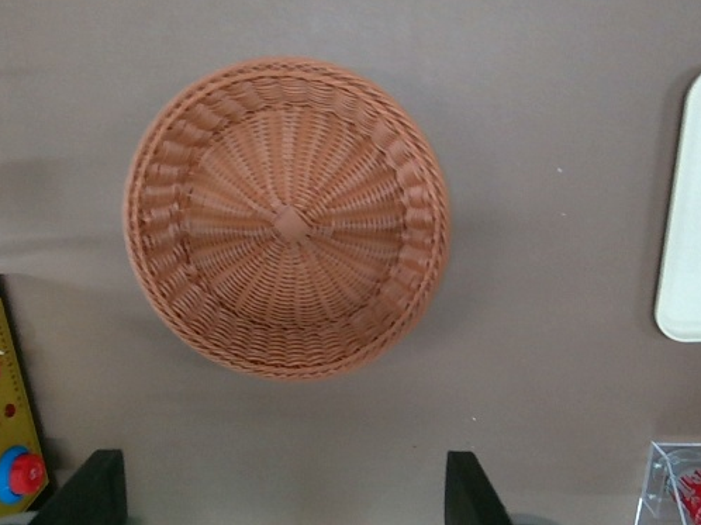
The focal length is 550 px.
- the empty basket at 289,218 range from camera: 53 cm
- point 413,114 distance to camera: 52 cm
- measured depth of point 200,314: 53 cm
